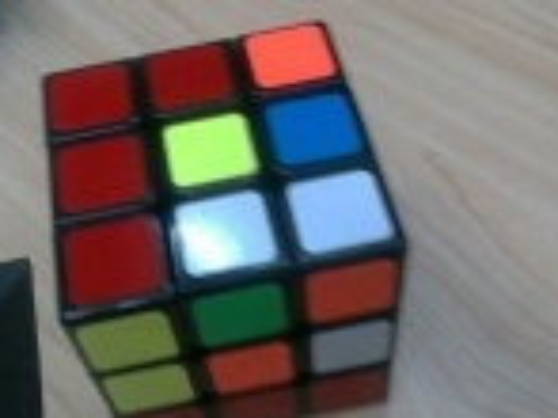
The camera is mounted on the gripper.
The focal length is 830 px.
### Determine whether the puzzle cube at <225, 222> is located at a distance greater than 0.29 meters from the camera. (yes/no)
No

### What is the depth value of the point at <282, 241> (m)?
~0.129 meters

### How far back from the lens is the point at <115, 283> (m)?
~0.127 meters

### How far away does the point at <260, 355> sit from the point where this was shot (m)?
~0.144 meters

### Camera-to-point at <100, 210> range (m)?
~0.135 meters

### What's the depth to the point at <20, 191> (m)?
~0.214 meters

